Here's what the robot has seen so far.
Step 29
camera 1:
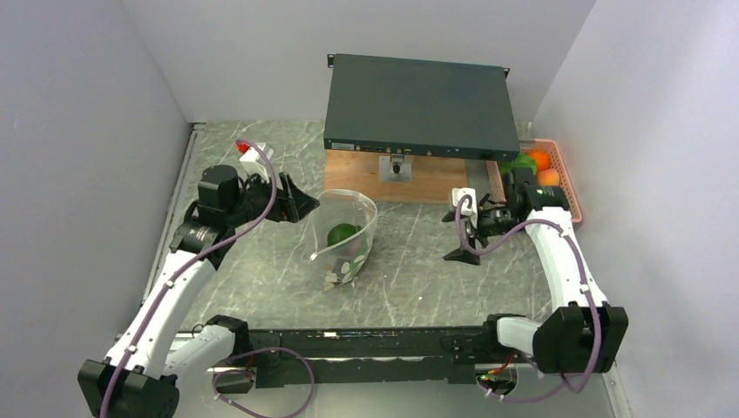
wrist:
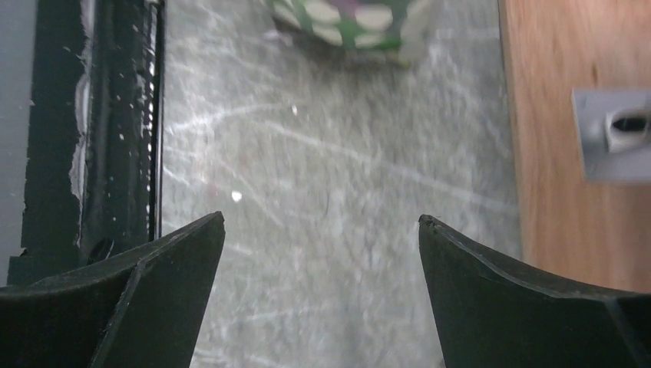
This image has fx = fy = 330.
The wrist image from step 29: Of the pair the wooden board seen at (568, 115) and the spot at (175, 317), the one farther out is the wooden board seen at (568, 115).
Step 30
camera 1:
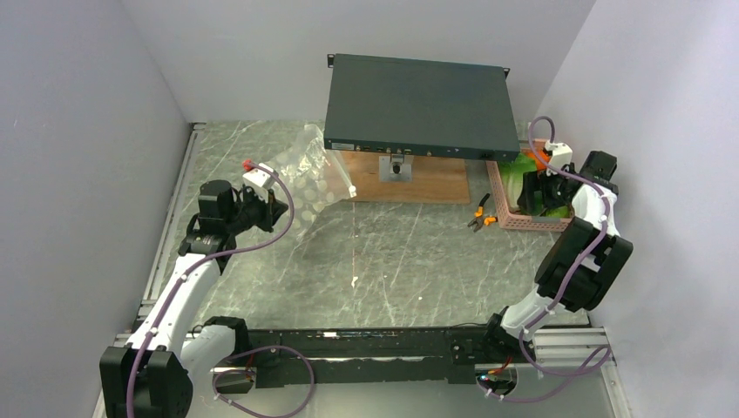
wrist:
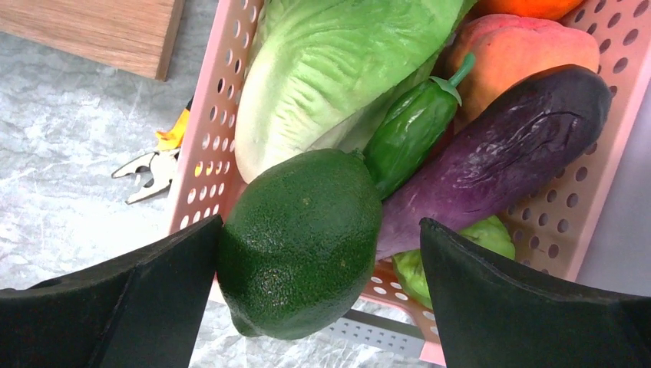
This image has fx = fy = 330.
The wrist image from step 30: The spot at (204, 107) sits 16.0 cm from the camera.
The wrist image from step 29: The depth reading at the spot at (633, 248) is 33.5 cm.
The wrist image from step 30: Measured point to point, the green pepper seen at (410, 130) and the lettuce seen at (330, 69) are 4.8 cm apart.
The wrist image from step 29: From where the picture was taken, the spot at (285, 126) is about 34.4 cm away.
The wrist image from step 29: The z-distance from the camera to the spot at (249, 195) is 33.1 cm.
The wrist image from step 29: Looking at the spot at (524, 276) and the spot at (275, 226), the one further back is the spot at (275, 226).
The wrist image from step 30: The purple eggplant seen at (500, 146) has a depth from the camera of 14.8 cm.
